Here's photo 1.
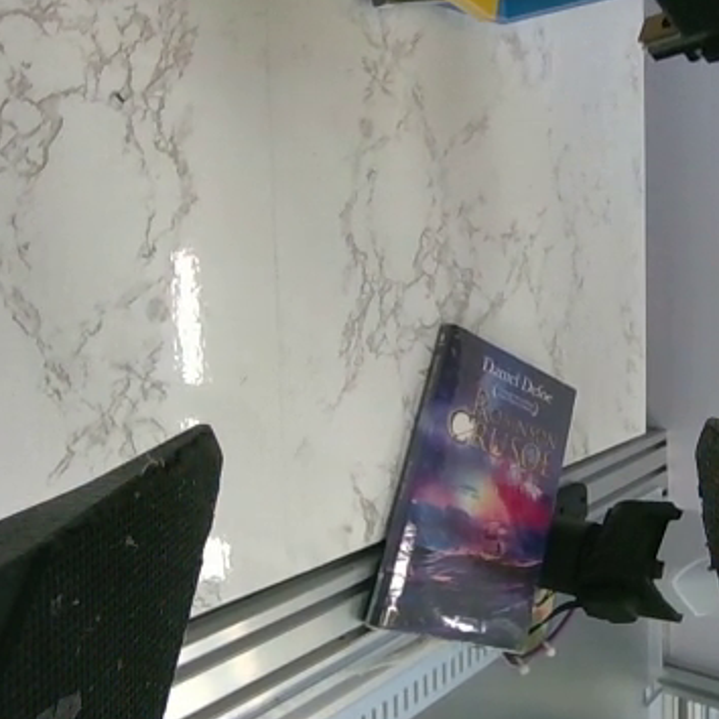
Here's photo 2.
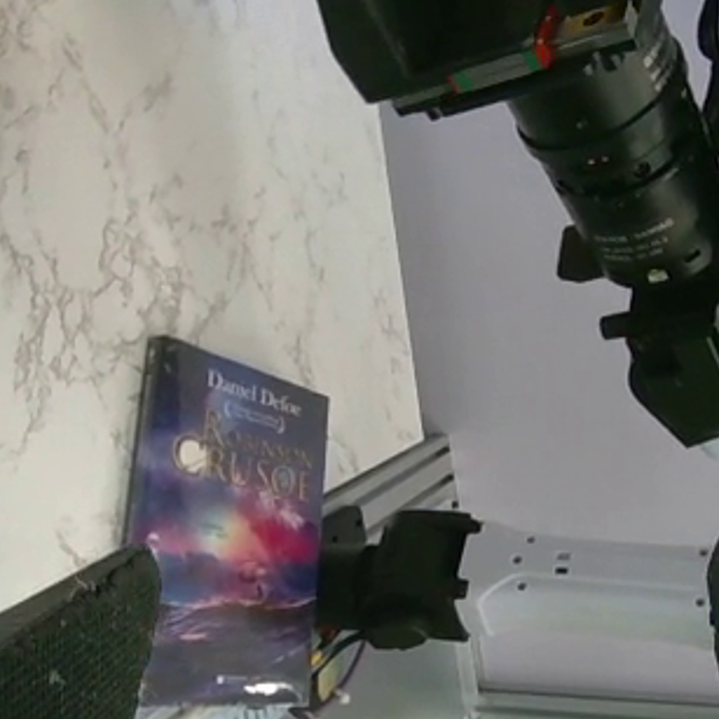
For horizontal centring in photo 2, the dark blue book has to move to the right.
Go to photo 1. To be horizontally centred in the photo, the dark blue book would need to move left.
